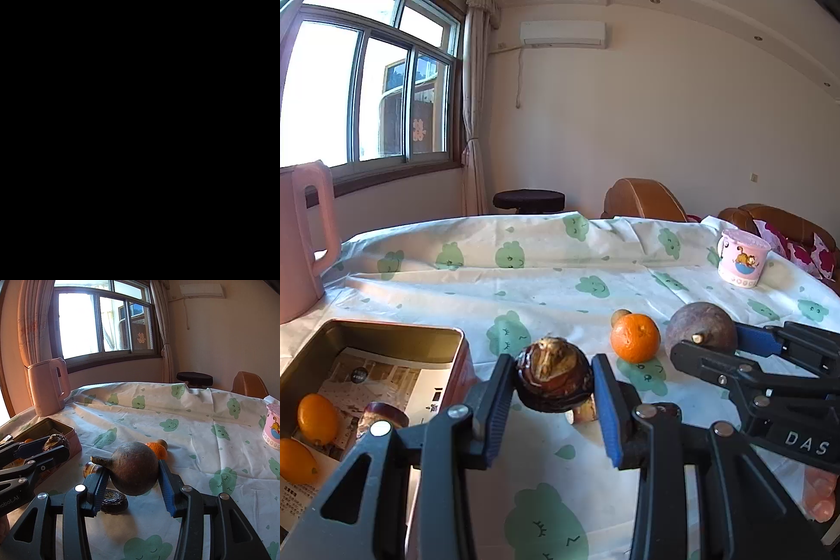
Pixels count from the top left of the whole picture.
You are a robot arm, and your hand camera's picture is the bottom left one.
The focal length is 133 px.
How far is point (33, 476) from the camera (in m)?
0.084
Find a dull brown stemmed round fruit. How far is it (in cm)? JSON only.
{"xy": [135, 472], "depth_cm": 9.5}
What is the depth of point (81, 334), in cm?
111.1
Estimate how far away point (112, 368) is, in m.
1.467
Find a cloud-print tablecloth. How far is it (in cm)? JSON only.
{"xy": [195, 430], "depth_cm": 27.3}
